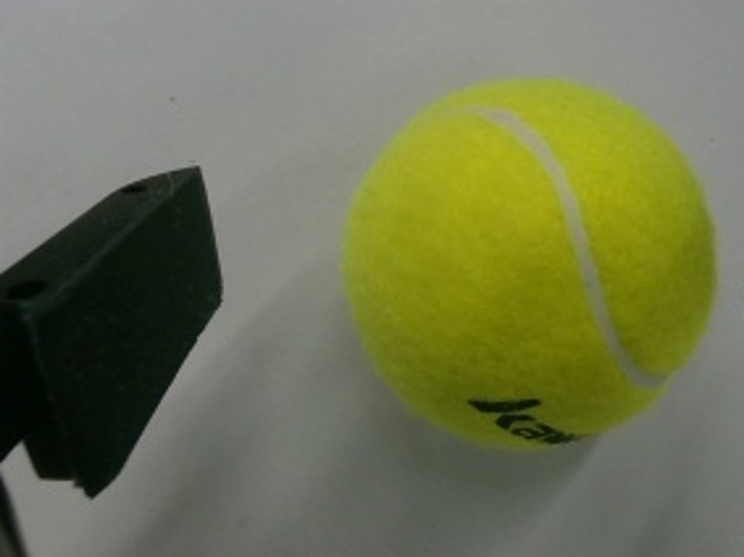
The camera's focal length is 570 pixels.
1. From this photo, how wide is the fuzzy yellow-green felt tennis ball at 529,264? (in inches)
2.2 in
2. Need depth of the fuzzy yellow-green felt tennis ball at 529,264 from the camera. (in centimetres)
7.5 cm
